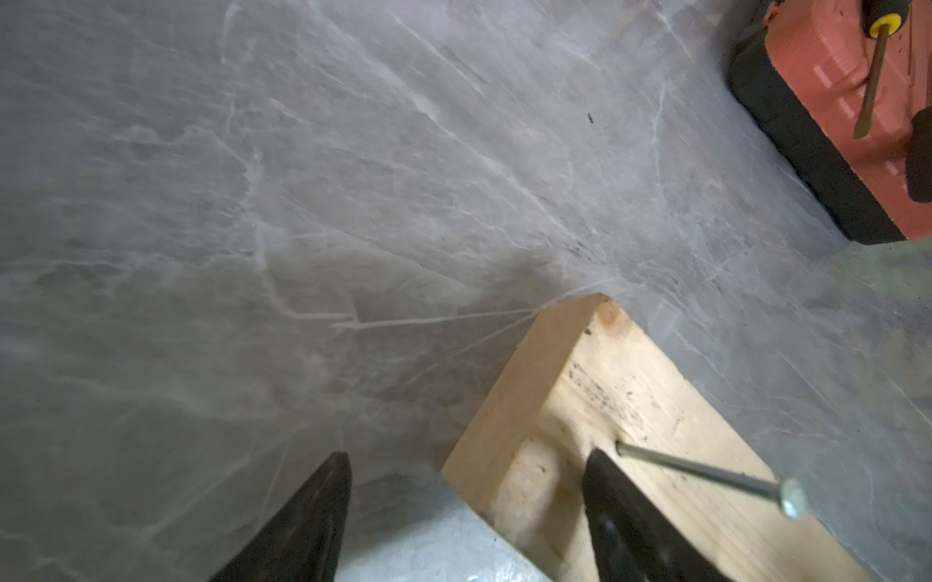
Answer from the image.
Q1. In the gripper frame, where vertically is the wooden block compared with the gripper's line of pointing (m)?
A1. 0.014 up

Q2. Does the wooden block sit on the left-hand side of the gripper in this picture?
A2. No.

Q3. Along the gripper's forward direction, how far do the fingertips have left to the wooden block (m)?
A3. 0.017

